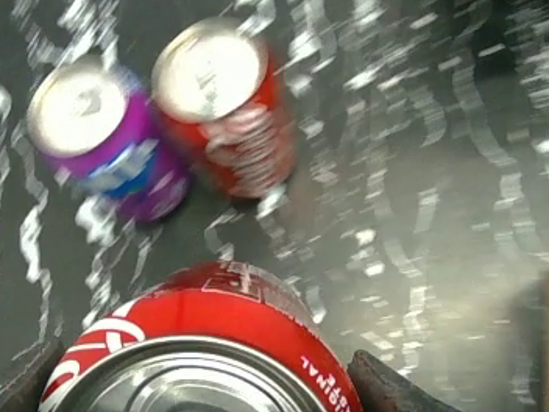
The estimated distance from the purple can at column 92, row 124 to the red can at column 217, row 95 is 2.6 inches.
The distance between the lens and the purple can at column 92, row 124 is 12.5 inches.
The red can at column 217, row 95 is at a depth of 11.9 inches.
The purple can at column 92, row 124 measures 2.4 inches across.
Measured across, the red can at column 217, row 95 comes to 2.5 inches.
